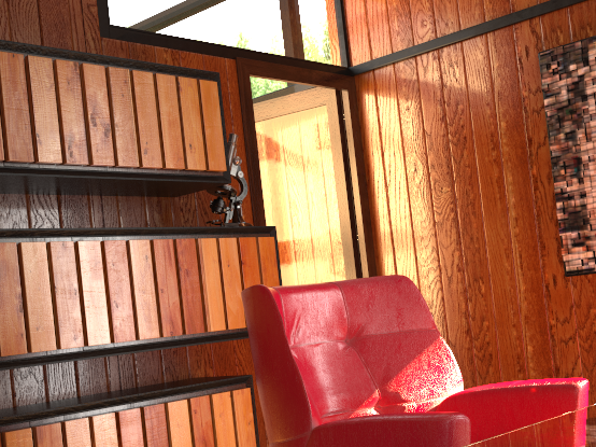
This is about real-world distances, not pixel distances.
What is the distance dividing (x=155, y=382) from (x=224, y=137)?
0.89 m

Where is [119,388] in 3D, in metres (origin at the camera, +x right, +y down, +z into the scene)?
(-0.61, 0.56, 3.21)

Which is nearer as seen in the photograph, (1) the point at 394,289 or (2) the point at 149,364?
(1) the point at 394,289

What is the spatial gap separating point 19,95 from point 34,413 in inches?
35.4

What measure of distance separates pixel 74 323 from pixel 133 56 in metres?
1.15

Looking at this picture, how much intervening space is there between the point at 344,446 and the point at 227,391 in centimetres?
127

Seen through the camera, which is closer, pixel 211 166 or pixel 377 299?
pixel 377 299

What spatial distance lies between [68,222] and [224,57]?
104 centimetres

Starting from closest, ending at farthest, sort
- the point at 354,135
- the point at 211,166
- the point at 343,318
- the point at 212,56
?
the point at 343,318 < the point at 211,166 < the point at 212,56 < the point at 354,135

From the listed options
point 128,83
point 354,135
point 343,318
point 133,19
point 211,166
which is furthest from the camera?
point 354,135

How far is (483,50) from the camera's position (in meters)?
3.95

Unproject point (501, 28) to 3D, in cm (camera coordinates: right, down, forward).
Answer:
(82, -78, 390)

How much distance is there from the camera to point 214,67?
3771 millimetres

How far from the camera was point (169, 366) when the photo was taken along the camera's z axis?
3.38 meters

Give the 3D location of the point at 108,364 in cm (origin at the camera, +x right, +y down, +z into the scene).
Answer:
(-64, 48, 319)

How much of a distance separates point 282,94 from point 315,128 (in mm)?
331

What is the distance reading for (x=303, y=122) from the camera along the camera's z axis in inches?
177

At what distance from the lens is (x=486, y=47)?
3.94 metres

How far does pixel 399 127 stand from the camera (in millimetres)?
4241

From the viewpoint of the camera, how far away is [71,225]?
3174mm

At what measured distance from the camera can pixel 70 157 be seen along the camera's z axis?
9.29 ft

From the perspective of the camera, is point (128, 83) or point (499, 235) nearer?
point (128, 83)

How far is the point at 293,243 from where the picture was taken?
14.8 ft
